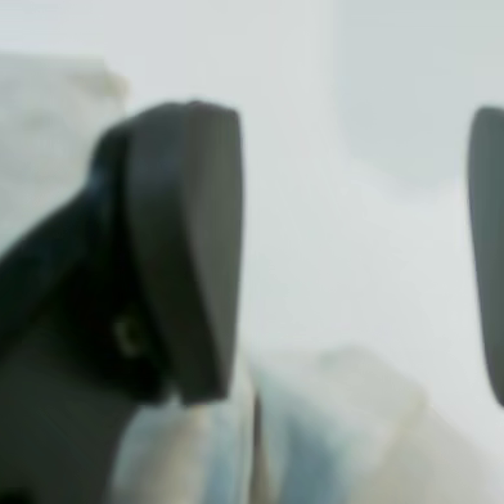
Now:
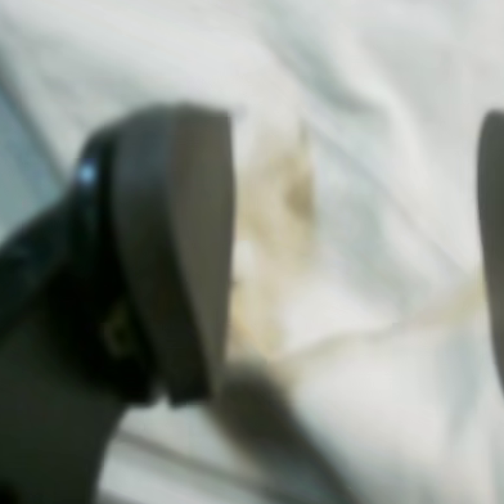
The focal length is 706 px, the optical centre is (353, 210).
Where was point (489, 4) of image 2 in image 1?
hidden
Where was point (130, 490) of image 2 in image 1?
out of view
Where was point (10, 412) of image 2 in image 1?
on the gripper
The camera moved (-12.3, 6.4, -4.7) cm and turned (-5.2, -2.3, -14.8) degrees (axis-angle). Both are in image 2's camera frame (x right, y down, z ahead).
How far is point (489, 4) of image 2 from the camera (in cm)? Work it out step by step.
Match in image 1: hidden, so can't triangulate
Estimated depth ≈ 25.8 cm
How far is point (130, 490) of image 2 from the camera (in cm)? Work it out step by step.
Match in image 1: out of view, so can't triangulate
Estimated depth ≈ 22.2 cm
